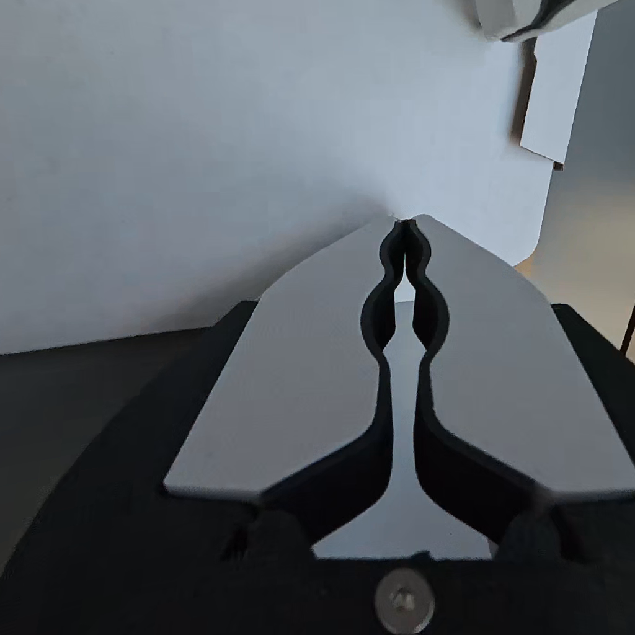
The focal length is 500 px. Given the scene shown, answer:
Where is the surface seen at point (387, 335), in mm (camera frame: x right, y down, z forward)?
(16, 3, 107)

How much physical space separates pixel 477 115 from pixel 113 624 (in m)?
0.159

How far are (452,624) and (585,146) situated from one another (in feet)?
0.758

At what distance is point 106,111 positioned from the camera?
0.307 feet

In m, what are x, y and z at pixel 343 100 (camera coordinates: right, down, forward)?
(0.008, -0.057, 0.123)

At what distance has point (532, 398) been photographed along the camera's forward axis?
7.4 cm

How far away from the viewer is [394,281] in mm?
125

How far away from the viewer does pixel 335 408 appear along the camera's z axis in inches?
3.05

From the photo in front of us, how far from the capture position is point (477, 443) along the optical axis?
69mm

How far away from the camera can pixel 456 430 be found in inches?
2.82

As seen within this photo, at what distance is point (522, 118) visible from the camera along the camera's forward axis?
0.174 m

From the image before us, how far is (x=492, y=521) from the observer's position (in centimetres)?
7.2

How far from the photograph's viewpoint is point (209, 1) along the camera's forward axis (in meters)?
0.096

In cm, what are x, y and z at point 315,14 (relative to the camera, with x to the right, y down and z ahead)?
(0.0, -7.1, 11.0)
